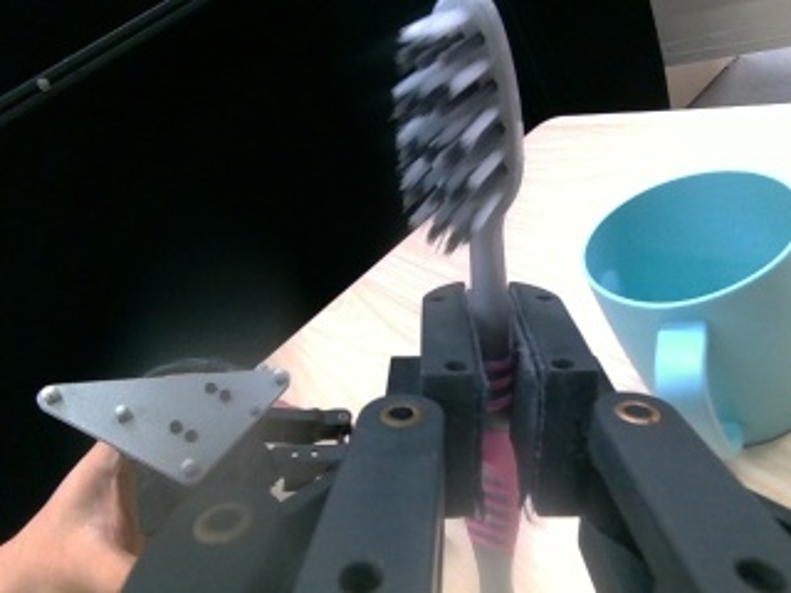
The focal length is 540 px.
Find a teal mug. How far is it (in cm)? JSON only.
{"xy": [700, 248], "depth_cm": 26.2}
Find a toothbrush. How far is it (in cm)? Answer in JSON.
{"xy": [468, 161], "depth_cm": 7.9}
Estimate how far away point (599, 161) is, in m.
0.516
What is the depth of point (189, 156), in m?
1.089
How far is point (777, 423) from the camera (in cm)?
23.0
